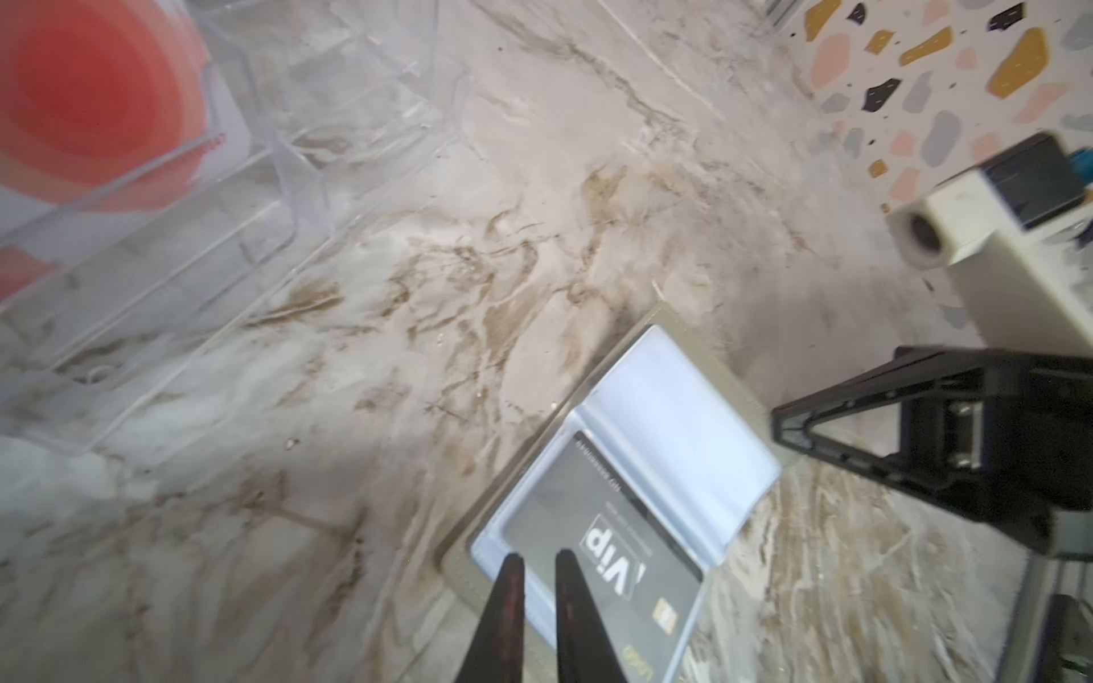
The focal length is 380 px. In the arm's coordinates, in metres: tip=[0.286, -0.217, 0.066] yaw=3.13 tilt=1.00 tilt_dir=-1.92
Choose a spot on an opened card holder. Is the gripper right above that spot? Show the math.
Opened card holder: pixel (681, 425)
Where the gripper would land: (475, 567)
Error right in the picture ≈ 0.093 m
Error up in the picture ≈ 0.055 m
Picture right, in the arm's axes = (cos(yaw), sin(yaw)) = (cos(3.13), sin(3.13)) = (-1.000, 0.012)
Picture up, in the arm's axes = (-sin(yaw), cos(yaw)) = (-0.012, -1.000)
Move = error right × picture right + error up × picture up = 0.093 × (-1.000, 0.012) + 0.055 × (-0.012, -1.000) = (-0.094, -0.054) m
Target = tip + move = (0.286, -0.217) + (-0.094, -0.054) = (0.192, -0.271) m
Length of the move = √((-0.094)² + (-0.054)²) = 0.108 m
Lined up (within 0.02 m)? 0.108 ≥ 0.02, so no
